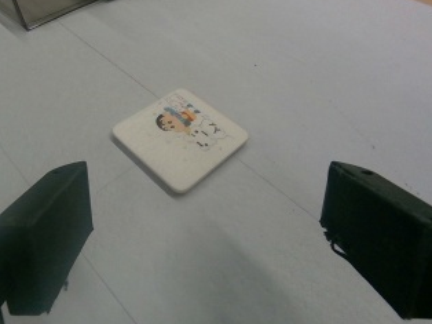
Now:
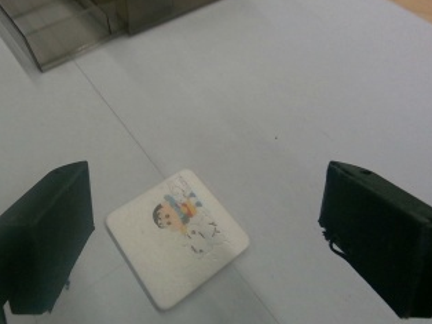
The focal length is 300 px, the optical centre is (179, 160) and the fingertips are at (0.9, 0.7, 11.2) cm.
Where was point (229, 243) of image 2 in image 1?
[230, 137]
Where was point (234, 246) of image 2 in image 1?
[235, 139]
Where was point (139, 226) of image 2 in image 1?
[145, 131]
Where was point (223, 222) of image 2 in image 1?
[222, 123]
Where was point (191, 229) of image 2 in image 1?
[194, 129]
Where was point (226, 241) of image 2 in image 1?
[227, 136]
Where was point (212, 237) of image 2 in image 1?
[214, 134]
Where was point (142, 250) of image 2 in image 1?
[151, 148]
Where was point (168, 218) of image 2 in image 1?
[171, 123]
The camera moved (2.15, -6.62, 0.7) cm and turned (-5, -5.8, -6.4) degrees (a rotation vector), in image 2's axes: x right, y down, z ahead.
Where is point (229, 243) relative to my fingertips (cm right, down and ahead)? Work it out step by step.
Match in image 1: (230, 137)
Lens distortion: small
With the camera's turn undone = (230, 137) rotated by (5, 5.8, 6.4) degrees = (266, 117)
Parallax in y = 117 - 243 = -126 px
Pixels from centre = 117 - 160 = -43 px
Depth = (focal length × move down - pixels from centre × move ahead) / parallax = (300 × (-6.62) - (-43) × 0.7) / (-126) = (-1986 - (-30.1)) / (-126) = -1955.9 / (-126) = 15.5 cm
Right of the camera = (x - centre x) × depth / focal length = (229 - 179) × 15.5 / 300 = 2.6 cm
Down from the camera = (y - centre y) × depth / focal length = (243 - 160) × 15.5 / 300 = 4.3 cm
From the fingertips = (right, down, depth) - fingertips = (2.6, 4.3, 15.5) - (0.9, 0.7, 11.2) = (1.7, 3.6, 4.3) cm
If I closed now, would that point be between the fingertips? no
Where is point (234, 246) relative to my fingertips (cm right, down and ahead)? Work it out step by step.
Match in image 1: (235, 139)
Lens distortion: small
With the camera's turn undone = (235, 139) rotated by (5, 5.8, 6.4) degrees = (271, 120)
Parallax in y = 120 - 246 = -126 px
Pixels from centre = 120 - 160 = -40 px
Depth = (focal length × move down - pixels from centre × move ahead) / parallax = (300 × (-6.62) - (-40) × 0.7) / (-126) = (-1986 - (-28)) / (-126) = -1958 / (-126) = 15.5 cm
Right of the camera = (x - centre x) × depth / focal length = (234 - 179) × 15.5 / 300 = 2.8 cm
Down from the camera = (y - centre y) × depth / focal length = (246 - 160) × 15.5 / 300 = 4.4 cm
From the fingertips = (right, down, depth) - fingertips = (2.8, 4.4, 15.5) - (0.9, 0.7, 11.2) = (1.9, 3.7, 4.3) cm
If I closed now, would that point be between the fingertips? no
